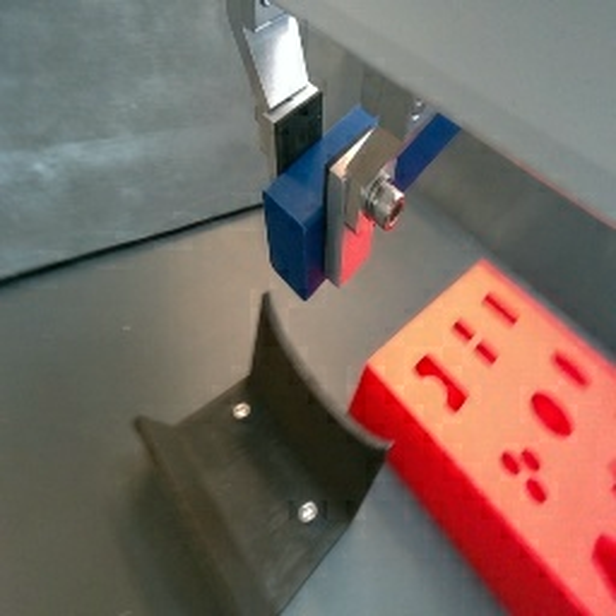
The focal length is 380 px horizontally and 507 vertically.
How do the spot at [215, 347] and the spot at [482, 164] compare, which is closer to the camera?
The spot at [215, 347], I think.
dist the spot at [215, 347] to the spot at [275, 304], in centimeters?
Straight line: 7.8 centimeters.
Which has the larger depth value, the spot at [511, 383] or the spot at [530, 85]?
The farther one is the spot at [511, 383].
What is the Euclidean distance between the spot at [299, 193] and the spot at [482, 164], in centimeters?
Roughly 51.9 centimeters in a straight line.
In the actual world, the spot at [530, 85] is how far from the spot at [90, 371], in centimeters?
Around 31.1 centimeters, point to point.
